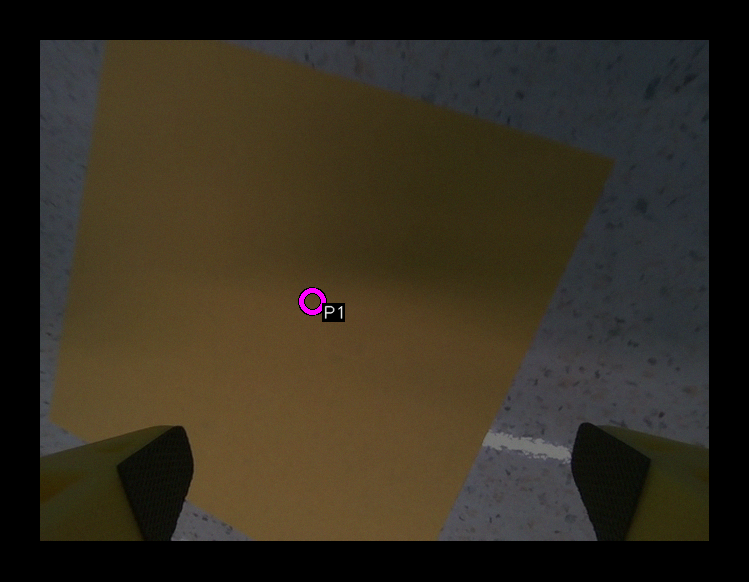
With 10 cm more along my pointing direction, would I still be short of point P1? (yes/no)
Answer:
No
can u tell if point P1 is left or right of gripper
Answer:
left
